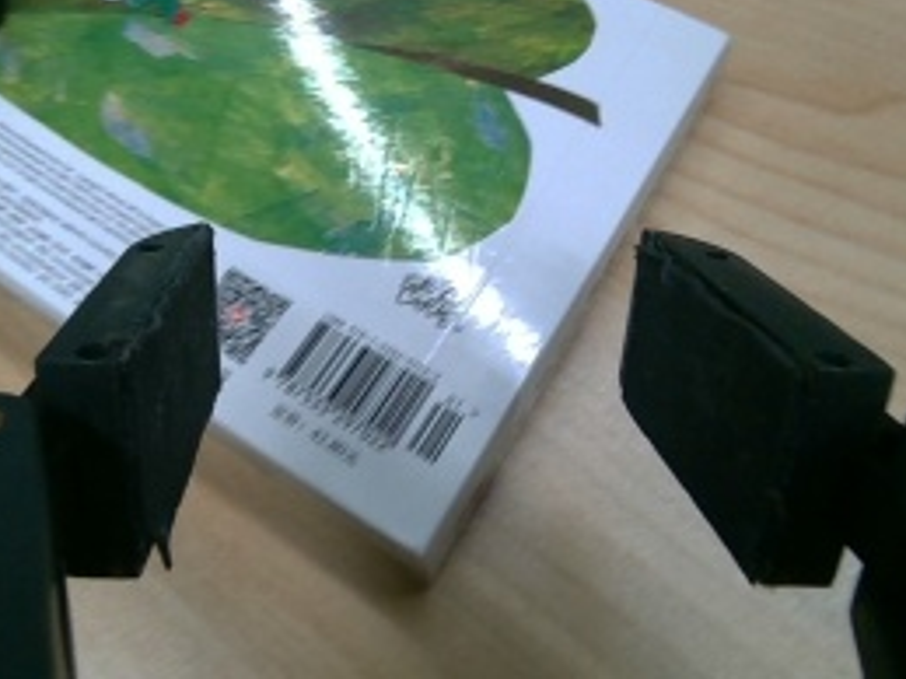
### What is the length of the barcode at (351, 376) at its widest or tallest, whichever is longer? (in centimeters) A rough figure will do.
It measures roughly 2 cm.

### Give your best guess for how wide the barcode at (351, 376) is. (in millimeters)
Best guess: 15 mm.

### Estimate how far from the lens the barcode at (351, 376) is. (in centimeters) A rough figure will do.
Around 13 cm.

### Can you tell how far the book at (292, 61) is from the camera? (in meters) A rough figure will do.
Somewhere near 0.16 m.

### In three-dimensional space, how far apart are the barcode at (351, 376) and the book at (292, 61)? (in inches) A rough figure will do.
It's about 3 in.

